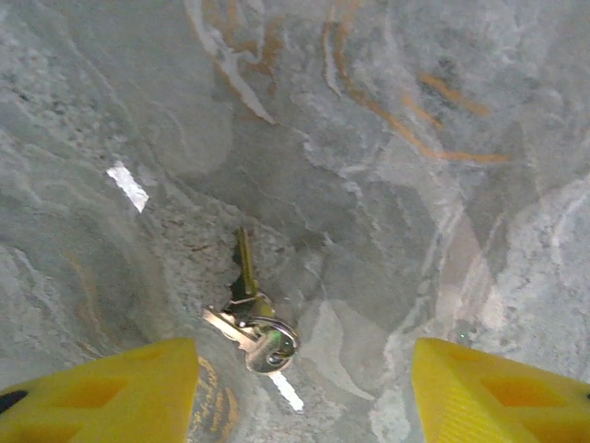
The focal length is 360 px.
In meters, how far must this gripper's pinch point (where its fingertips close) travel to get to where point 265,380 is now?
0.02

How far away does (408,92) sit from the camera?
78 millimetres

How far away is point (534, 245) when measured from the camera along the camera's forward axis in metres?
0.09

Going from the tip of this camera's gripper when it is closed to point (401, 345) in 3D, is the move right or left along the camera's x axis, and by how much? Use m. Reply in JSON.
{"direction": "right", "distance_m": 0.027}

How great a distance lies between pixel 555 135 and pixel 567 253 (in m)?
0.03

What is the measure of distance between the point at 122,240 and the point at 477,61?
9.0 centimetres

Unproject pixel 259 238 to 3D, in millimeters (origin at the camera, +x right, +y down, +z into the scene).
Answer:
(-10, 4, 88)

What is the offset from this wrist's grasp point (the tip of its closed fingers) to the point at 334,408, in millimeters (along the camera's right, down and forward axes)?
(9, 21, 16)

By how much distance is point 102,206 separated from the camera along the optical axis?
0.08m

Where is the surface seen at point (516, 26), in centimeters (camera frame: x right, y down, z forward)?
(4.5, -4.0, 7.4)

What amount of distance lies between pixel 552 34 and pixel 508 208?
38 mm

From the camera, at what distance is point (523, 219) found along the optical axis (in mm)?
89

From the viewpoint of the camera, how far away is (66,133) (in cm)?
7.8

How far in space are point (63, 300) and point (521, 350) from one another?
0.13 m

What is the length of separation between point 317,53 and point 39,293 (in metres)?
0.09

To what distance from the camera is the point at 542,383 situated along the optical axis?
0.07 metres

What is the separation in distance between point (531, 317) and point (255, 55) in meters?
0.10

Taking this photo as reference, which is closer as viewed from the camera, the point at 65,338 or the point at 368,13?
the point at 368,13

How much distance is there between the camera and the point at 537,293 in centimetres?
9.7

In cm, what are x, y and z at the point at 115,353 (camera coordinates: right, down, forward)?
(-5.0, 3.6, 9.8)

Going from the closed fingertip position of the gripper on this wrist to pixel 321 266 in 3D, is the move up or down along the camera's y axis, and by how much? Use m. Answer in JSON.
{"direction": "up", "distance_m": 0.024}

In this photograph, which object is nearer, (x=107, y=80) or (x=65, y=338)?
(x=107, y=80)

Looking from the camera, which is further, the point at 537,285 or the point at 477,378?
the point at 537,285

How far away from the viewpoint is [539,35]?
0.07 metres

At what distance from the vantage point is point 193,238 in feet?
0.29
